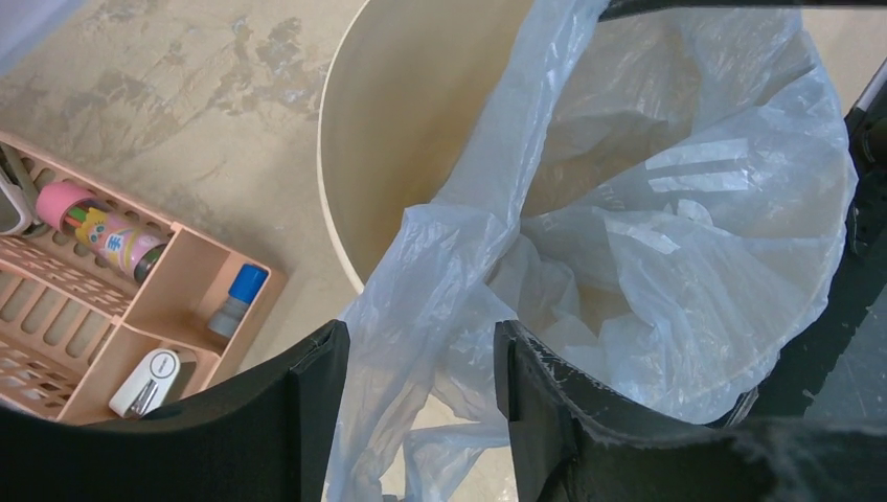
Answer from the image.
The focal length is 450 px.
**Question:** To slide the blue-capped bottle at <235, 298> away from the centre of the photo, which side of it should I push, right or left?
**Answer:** Right

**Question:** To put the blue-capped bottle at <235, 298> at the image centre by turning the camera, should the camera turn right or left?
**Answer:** Left

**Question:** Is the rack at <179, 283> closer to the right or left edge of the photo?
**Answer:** Left

